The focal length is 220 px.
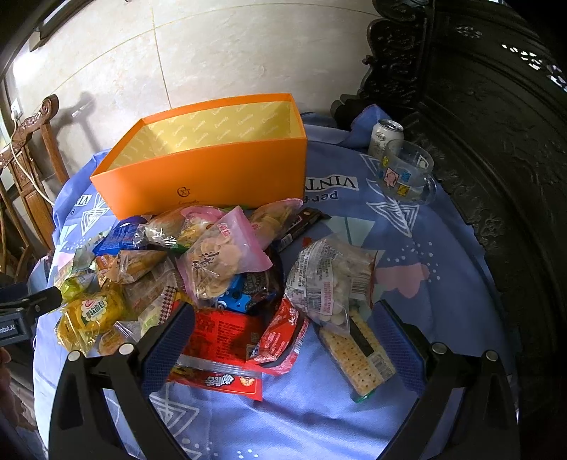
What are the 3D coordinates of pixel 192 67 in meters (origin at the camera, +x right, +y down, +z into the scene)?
(-0.200, -0.379, 0.333)

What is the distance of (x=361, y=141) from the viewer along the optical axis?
0.393 metres

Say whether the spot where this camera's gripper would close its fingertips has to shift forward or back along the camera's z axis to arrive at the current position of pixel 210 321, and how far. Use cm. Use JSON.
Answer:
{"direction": "forward", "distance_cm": 5.0}

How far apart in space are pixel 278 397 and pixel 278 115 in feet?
1.528

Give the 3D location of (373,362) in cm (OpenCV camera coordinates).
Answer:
(8.8, 12.1, 17.9)

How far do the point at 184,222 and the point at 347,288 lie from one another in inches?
7.69

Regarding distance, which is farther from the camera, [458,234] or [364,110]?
[364,110]

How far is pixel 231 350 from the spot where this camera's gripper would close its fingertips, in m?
0.091

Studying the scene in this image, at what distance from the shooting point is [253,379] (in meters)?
0.172

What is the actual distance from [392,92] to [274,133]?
10.68 inches

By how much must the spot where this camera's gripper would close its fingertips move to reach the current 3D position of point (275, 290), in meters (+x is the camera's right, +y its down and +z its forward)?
(-0.010, 0.014, 0.086)

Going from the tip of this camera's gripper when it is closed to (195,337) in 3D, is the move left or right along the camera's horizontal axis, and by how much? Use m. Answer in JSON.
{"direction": "left", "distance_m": 0.076}

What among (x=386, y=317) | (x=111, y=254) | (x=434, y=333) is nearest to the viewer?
(x=386, y=317)

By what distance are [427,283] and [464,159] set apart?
0.220 m

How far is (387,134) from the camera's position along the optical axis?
13.06 inches

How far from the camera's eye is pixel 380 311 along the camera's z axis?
96 millimetres

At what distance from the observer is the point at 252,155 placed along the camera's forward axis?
0.246m

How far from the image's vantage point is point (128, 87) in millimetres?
324

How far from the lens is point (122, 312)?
0.202m

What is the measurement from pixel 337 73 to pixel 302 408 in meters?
0.588

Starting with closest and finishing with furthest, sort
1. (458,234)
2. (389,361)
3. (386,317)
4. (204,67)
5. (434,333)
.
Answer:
(386,317) < (389,361) < (434,333) < (458,234) < (204,67)

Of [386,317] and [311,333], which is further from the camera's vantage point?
[311,333]

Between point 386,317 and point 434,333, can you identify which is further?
point 434,333

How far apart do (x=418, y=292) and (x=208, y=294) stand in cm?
24.9

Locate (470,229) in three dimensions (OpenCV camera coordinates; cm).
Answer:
(31.2, -1.8, 26.5)

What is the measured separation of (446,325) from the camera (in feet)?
0.668

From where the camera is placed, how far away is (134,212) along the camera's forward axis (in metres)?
0.296
